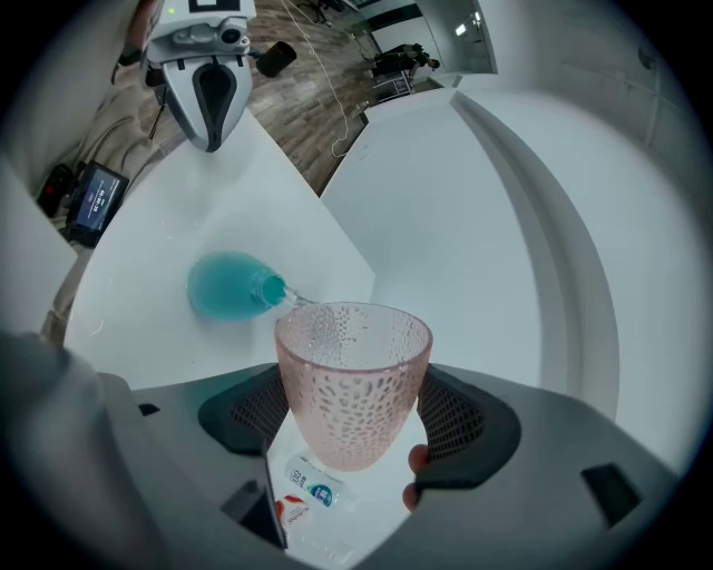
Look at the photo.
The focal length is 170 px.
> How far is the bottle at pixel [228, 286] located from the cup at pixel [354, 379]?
The cup at pixel [354, 379] lies at a distance from the bottle at pixel [228, 286] of about 14 cm.
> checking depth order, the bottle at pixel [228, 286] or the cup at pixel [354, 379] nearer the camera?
Between the bottle at pixel [228, 286] and the cup at pixel [354, 379], the lens is nearest to the cup.
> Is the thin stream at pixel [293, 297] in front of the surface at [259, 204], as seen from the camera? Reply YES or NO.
NO
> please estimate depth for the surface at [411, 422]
The depth of the surface at [411, 422] is 39 cm.
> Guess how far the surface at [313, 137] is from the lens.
The z-distance from the camera to the surface at [313, 137] is 130 cm.
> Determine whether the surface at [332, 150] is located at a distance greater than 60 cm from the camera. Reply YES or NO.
YES
